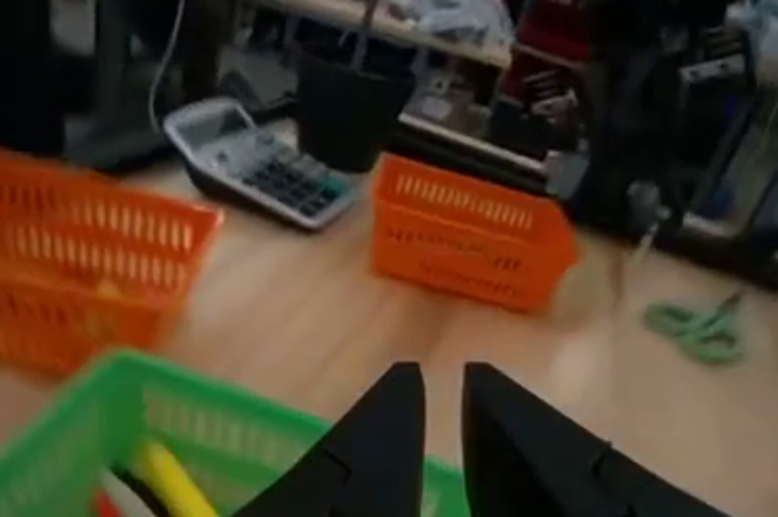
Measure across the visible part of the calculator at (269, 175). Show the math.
True span: about 15.3 cm
Edge pixels: (166, 116), (339, 215)
Span in the image = sqrt((339 - 166)^2 + (215 - 116)^2) = 199 px
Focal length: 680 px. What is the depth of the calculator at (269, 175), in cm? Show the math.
Depth = focal length * true span / span in the image = 680 * 15.3 / 199 = 52.3 cm
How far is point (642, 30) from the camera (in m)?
0.537
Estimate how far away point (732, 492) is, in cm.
37.7
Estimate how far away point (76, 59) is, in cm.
245.8
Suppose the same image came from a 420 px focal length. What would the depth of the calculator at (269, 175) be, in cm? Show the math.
Depth = focal length * true span / span in the image = 420 * 15.3 / 199 = 32.3 cm
